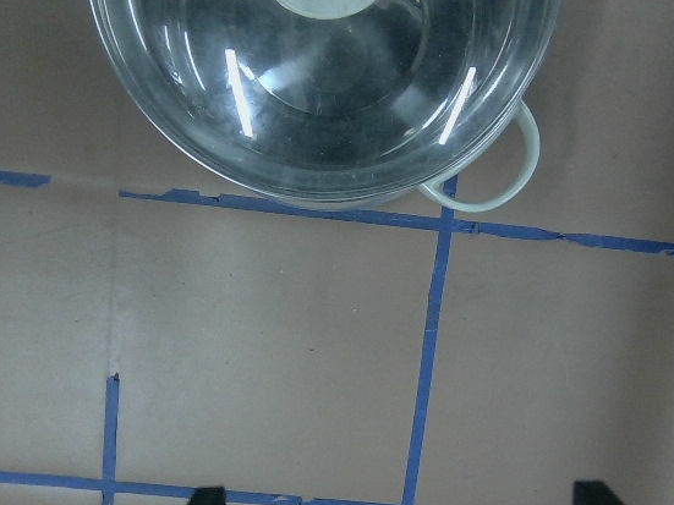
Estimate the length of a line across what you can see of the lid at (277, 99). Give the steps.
Actual span ≈ 20.0 cm
Endpoints: (135, 99), (518, 99)
Span in pixels = 518 − 135 = 383 px
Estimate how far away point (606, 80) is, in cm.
42.7
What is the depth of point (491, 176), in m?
0.434
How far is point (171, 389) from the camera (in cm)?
45.0
